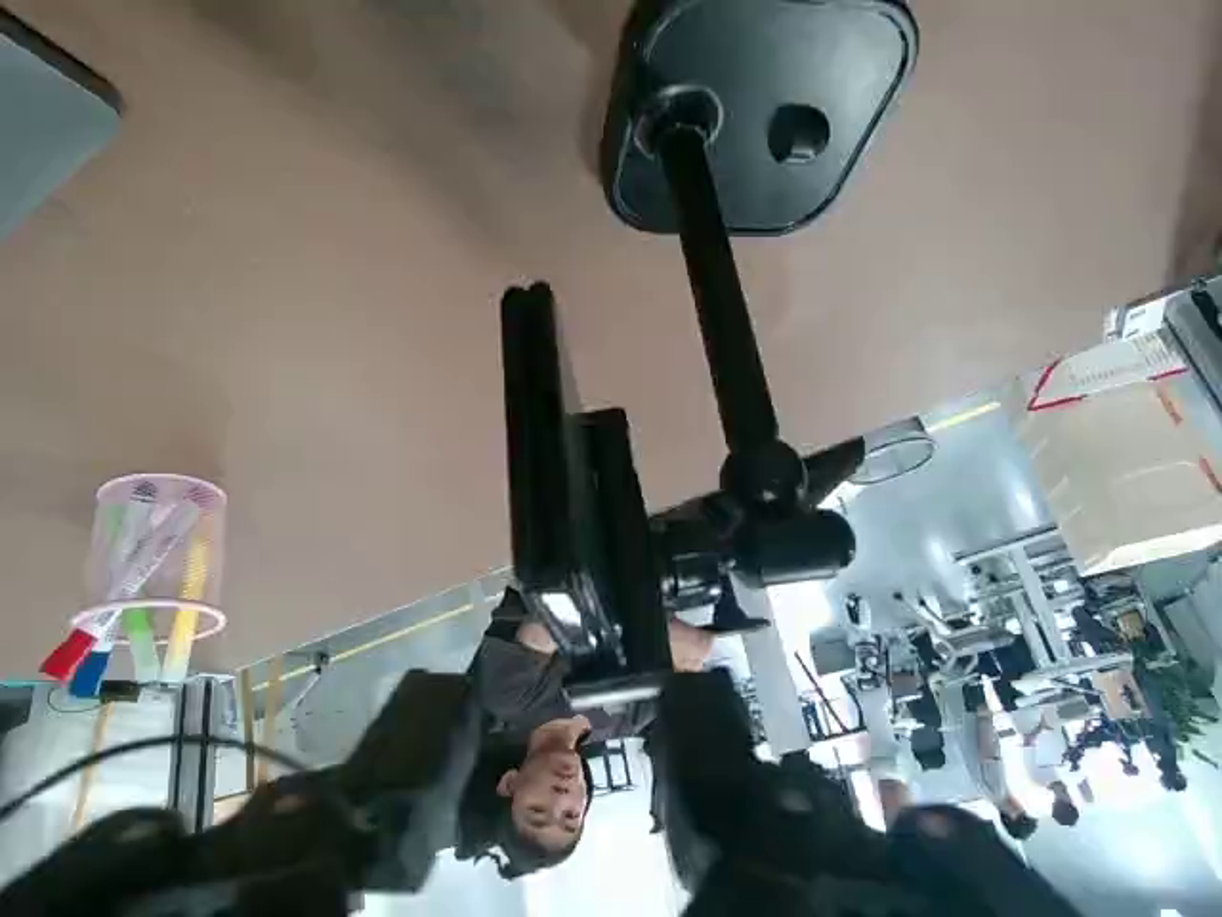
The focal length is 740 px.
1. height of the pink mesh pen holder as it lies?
I'd say 0.119 metres.
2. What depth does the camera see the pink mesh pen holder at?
I'd estimate 0.485 metres.
